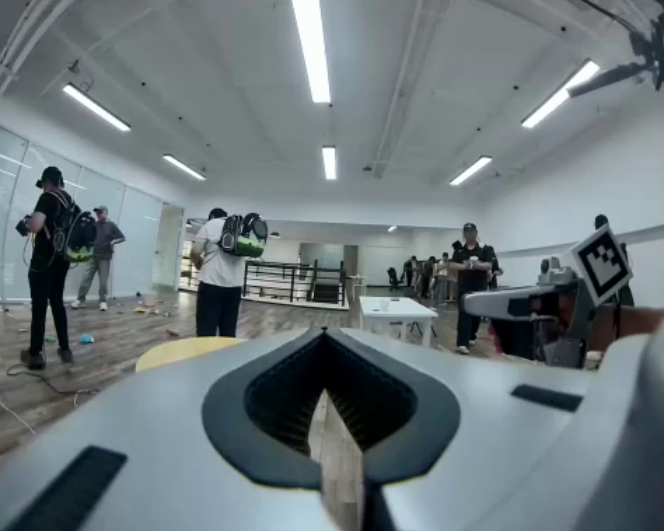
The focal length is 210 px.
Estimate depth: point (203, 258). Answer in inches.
That's 67.5 inches.
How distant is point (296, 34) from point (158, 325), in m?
Around 4.265 meters.
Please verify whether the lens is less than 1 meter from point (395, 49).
no
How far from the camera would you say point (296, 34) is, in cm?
151.1 centimeters.
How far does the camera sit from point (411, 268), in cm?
Depth: 613.4 centimeters.
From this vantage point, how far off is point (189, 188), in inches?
About 198.7 inches from the camera.
